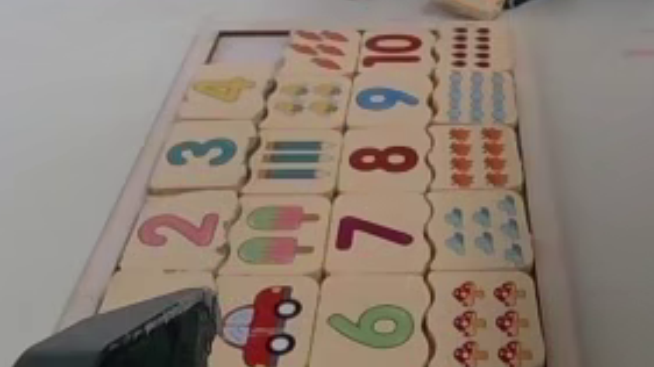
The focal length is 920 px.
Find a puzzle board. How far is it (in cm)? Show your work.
Position in the image: (345, 180)
Endpoints: (110, 222), (559, 222)
Span in the image = 559 - 110 = 449 px
Actual span ~ 13.0 cm
Depth = focal length * actual span / span in the image = 920 * 13.0 / 449 = 26.6 cm
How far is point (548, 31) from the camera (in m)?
0.369
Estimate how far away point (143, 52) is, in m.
0.353
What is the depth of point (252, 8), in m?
0.385
